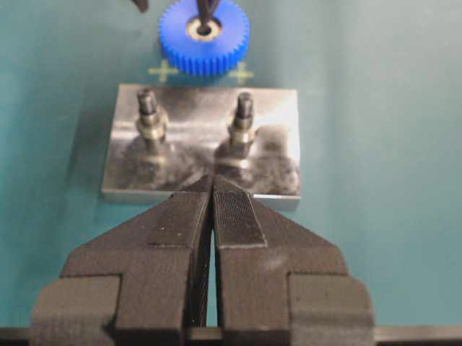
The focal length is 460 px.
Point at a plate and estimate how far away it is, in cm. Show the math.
Position in the image: (195, 154)
Endpoints: (109, 140), (299, 150)
Apparent size = √((299 - 109)² + (150 - 140)²) = 190 px
Real size ≈ 15.0 cm
Depth = focal length × real size / apparent size = 460 × 15.0 / 190 = 36.3 cm
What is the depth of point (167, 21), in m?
0.42
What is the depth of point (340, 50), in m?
0.43
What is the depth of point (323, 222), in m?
0.36
